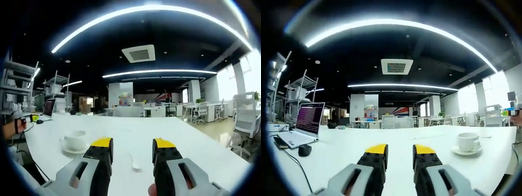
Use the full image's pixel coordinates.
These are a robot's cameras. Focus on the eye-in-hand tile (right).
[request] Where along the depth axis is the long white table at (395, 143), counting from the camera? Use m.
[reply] 0.49 metres
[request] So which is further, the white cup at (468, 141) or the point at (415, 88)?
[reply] the point at (415, 88)
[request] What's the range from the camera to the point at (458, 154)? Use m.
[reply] 0.24 metres
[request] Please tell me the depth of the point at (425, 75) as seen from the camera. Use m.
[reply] 3.52 metres
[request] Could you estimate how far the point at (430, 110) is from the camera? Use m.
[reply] 5.83 metres
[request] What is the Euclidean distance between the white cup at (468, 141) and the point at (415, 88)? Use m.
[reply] 5.01 metres
